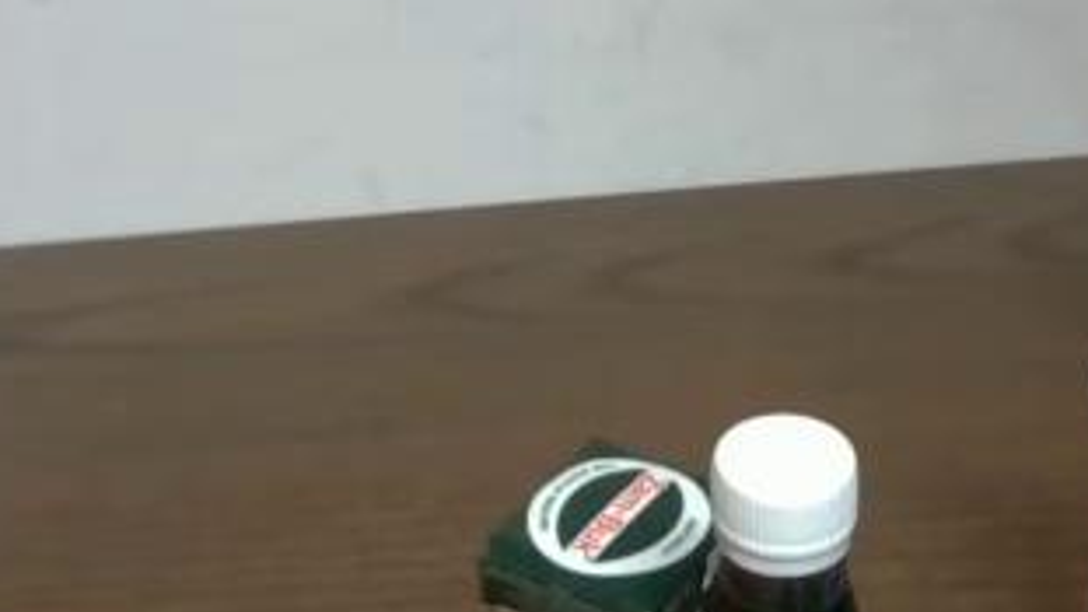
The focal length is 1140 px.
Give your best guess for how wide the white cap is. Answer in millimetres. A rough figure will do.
28 mm

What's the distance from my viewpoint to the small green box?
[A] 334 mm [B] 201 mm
[A]

